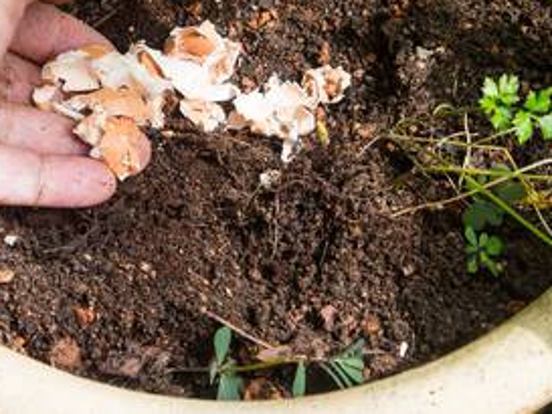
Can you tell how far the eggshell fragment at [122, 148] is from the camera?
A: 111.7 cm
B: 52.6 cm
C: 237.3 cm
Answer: B
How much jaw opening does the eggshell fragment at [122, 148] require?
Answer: 1.7 cm
